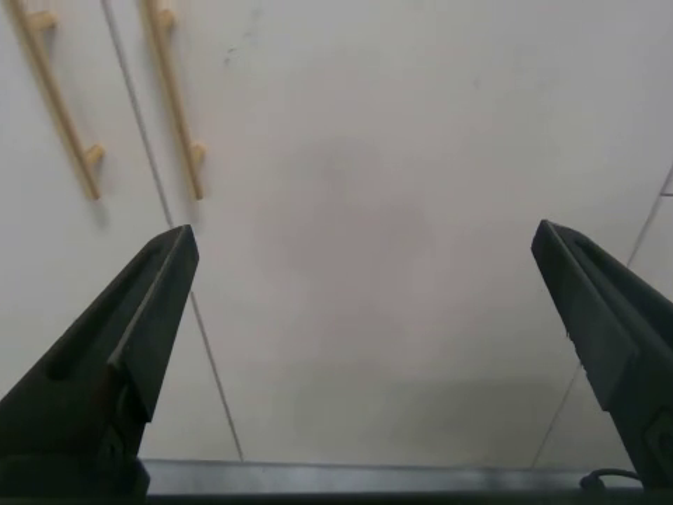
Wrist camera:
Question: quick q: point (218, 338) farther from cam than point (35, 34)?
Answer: yes

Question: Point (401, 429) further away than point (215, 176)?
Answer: yes

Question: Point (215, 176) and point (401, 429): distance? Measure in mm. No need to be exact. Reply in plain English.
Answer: approx 389 millimeters

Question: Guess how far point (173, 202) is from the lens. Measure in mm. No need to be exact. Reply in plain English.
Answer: The camera is 358 millimeters from point (173, 202).

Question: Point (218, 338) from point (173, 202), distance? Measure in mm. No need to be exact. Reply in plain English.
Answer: Somewhere around 163 millimeters.

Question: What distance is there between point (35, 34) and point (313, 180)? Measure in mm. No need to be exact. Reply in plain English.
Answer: ~194 millimeters

